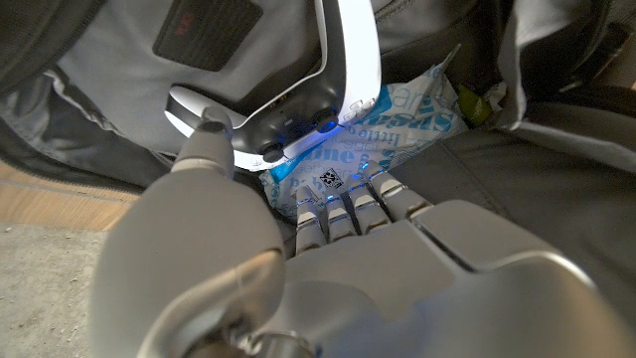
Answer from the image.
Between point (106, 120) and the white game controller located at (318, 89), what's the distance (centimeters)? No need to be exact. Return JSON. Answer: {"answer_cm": 17}
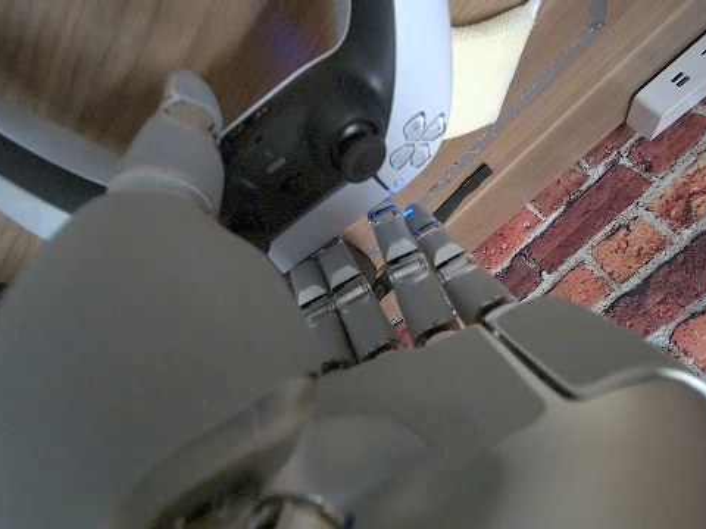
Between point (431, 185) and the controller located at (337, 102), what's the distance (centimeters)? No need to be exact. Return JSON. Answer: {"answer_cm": 27}
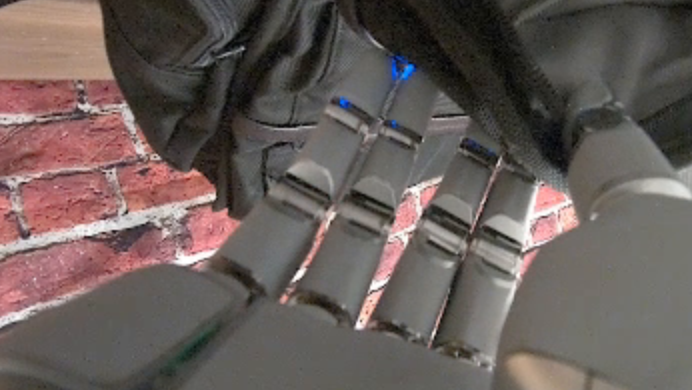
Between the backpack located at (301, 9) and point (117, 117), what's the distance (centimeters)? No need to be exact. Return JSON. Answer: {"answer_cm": 54}
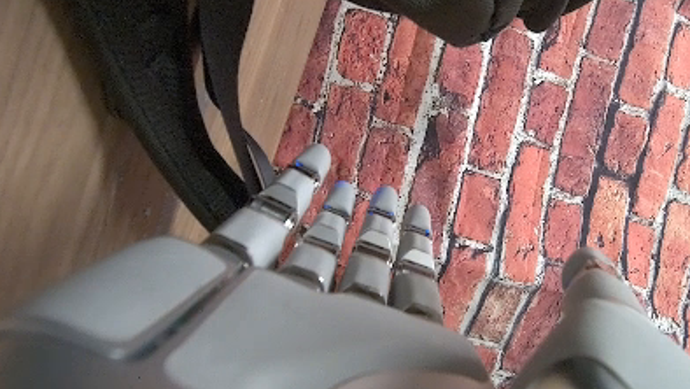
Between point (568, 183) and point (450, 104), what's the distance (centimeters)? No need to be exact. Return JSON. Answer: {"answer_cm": 21}
